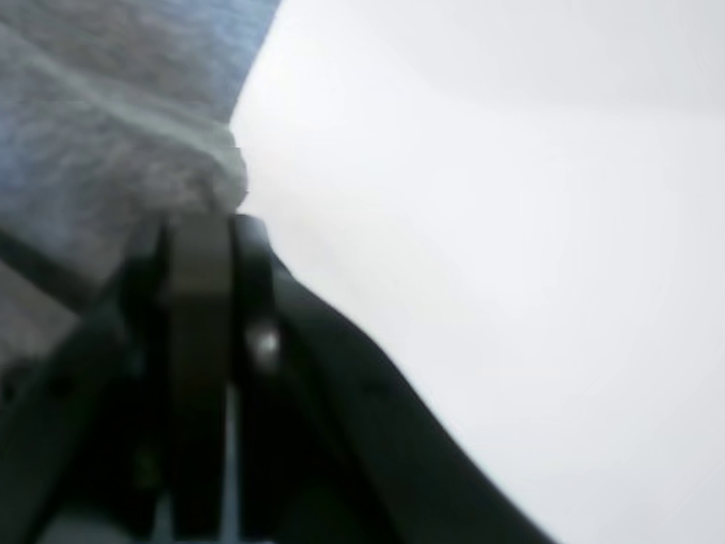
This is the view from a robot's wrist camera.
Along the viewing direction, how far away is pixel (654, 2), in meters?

Pixel (654, 2) sits about 0.256 meters away.

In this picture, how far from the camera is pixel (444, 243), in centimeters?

Somewhere near 23.3 centimeters.

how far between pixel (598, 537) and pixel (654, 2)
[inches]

I get 6.6 inches.

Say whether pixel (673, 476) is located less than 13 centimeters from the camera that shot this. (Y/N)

N

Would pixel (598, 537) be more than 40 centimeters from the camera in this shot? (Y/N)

N

